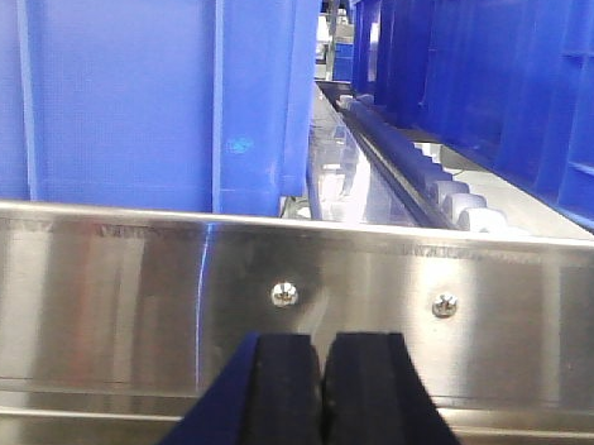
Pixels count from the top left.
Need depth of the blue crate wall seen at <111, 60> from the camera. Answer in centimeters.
23.0 centimeters
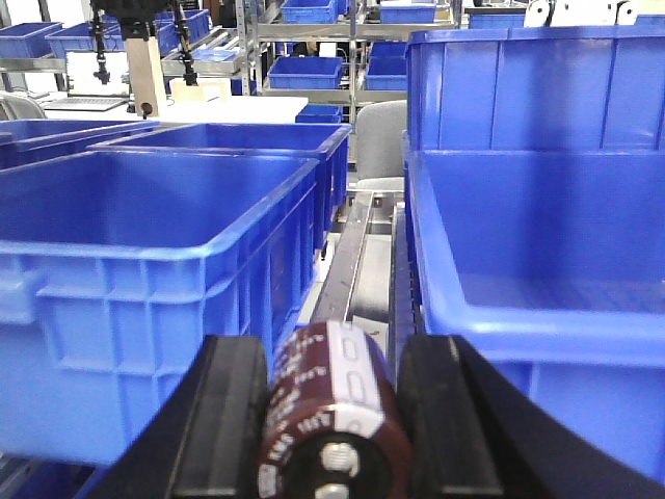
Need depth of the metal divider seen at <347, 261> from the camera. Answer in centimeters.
74.0 centimeters
